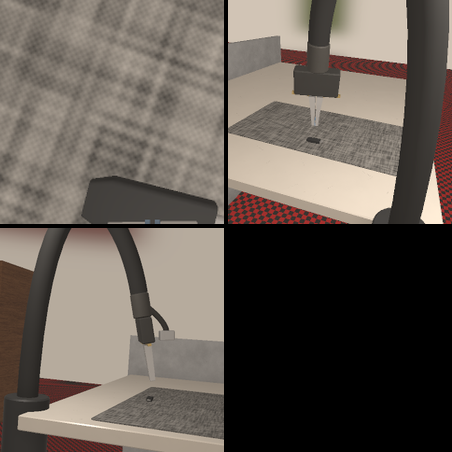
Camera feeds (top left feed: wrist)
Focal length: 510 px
need distance the plug at (156, 204) to the surface at (57, 194)
A: 0.6 inches B: 0.4 inches C: 1.2 inches
Answer: C
Are the camera and the plug at (156, 204) separated by more than 2.7 inches?
A: Yes B: No
Answer: A
i need the depth for the surface at (96, 105)
A: 5.8 inches B: 1.6 inches C: 3.0 inches D: 0.8 inches
Answer: A
From this vantage point, how far off is the surface at (158, 78)?
A: 8.1 inches B: 5.7 inches
Answer: B
How much distance separates the camera from the surface at (153, 47)?
A: 5.7 inches B: 2.8 inches
Answer: A
is the surface at (57, 194) closer than 3.3 inches to the camera
A: Yes B: No
Answer: B
How far from the camera would you say the surface at (56, 61) is?
A: 5.8 inches B: 3.0 inches
Answer: A
